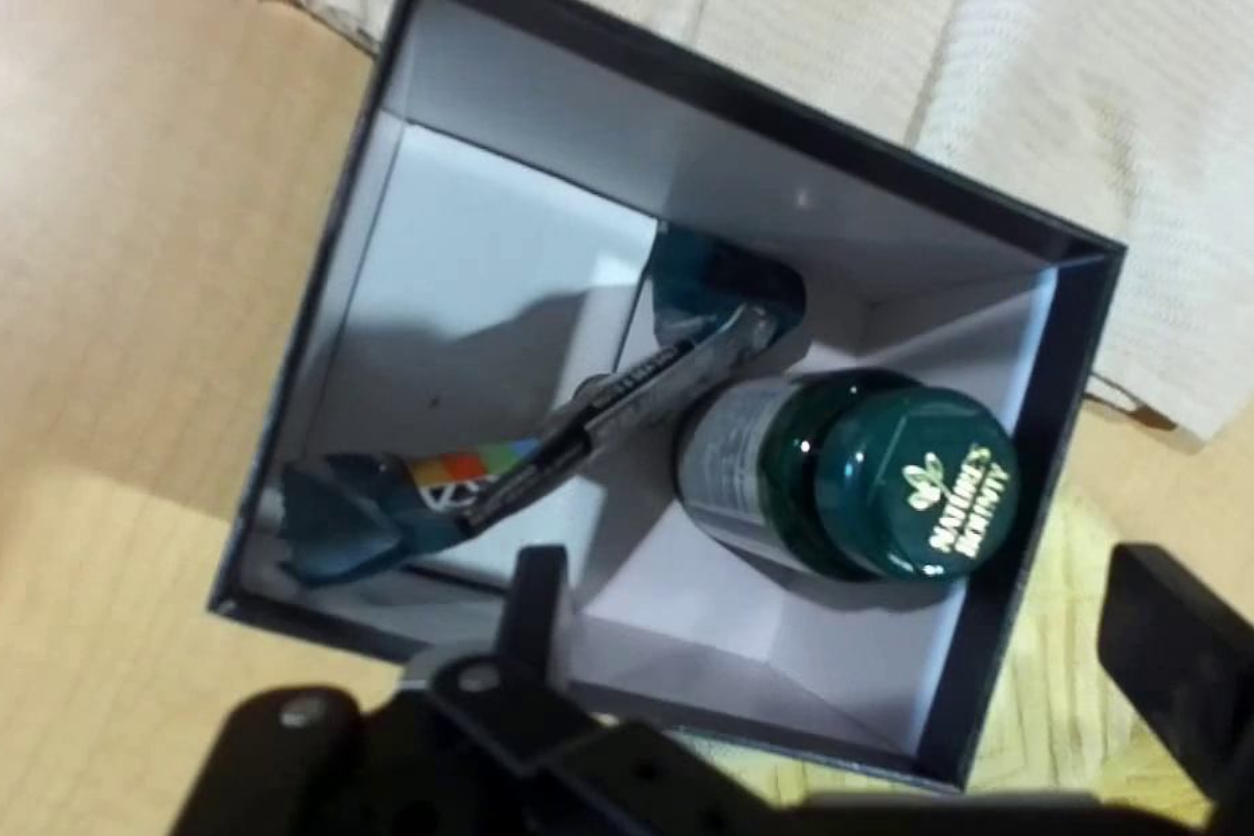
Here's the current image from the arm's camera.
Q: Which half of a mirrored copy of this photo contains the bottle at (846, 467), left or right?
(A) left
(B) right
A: A
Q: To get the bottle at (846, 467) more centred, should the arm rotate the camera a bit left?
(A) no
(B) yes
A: A
